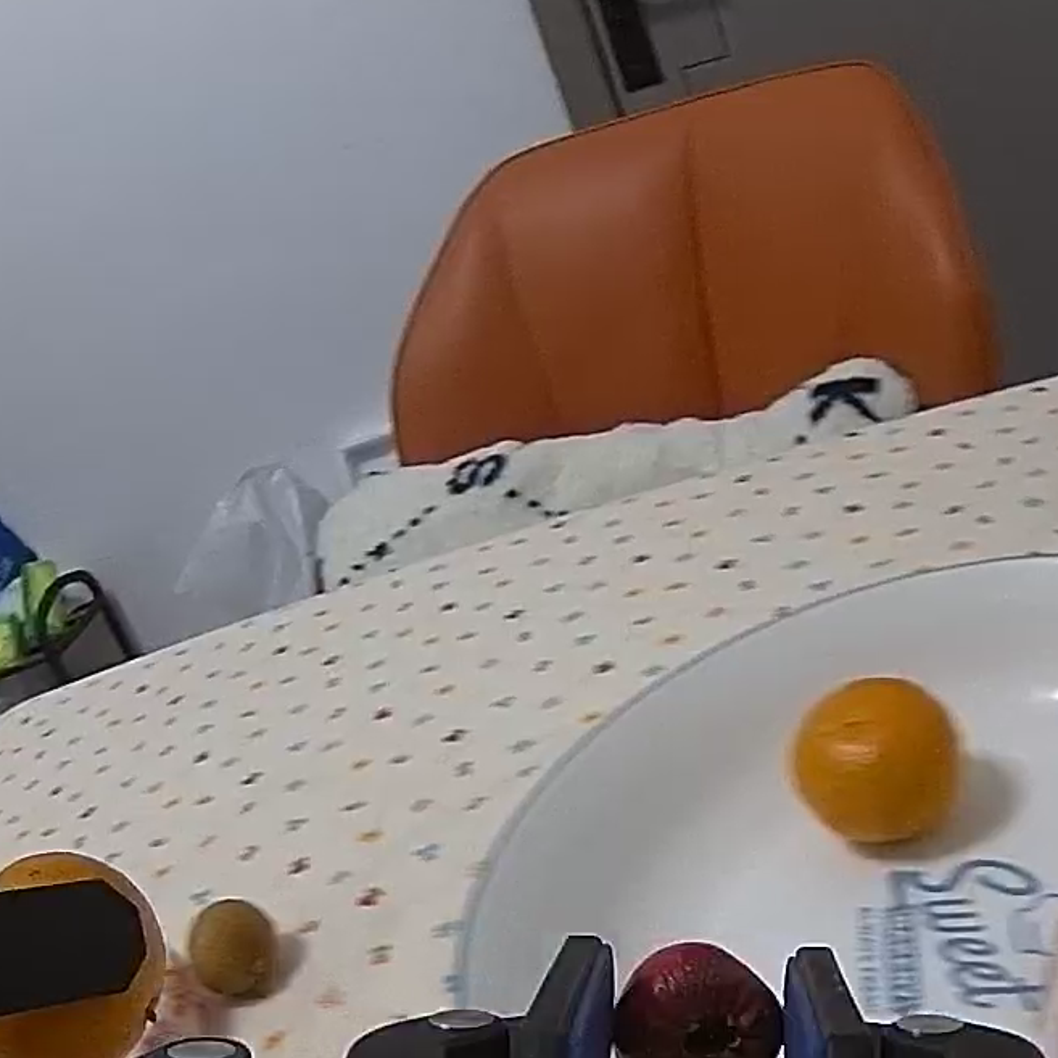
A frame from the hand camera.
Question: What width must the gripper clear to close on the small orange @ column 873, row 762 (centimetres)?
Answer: 3.8 cm.

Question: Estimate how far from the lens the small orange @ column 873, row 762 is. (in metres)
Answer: 0.262 m.

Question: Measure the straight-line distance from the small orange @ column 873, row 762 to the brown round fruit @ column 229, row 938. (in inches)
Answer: 7.1 in.

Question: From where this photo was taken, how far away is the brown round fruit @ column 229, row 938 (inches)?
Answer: 12.0 in.

